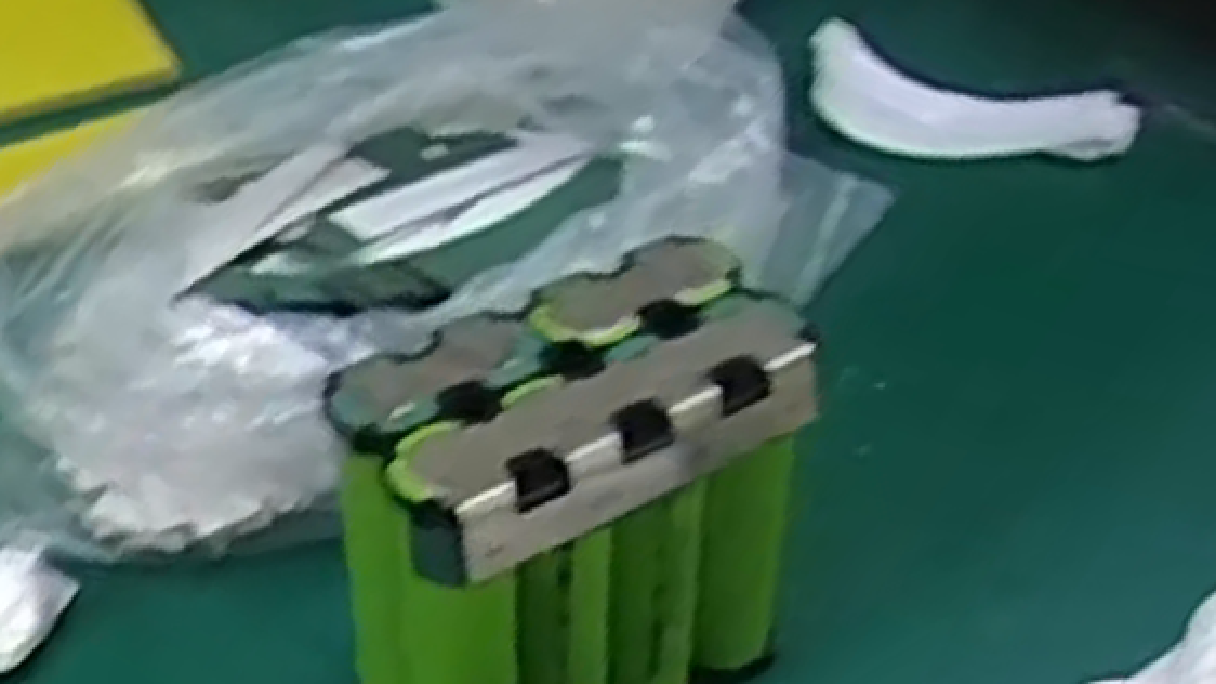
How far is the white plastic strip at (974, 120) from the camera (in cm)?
87.4
